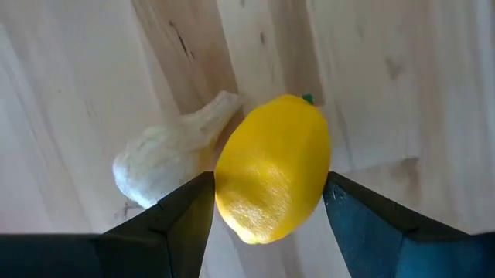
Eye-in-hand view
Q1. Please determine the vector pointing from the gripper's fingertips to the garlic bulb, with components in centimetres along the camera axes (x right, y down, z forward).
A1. (-4.6, -1.2, -0.1)

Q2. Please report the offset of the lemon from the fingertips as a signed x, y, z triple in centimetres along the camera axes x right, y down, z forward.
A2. (-0.1, -1.2, -1.7)

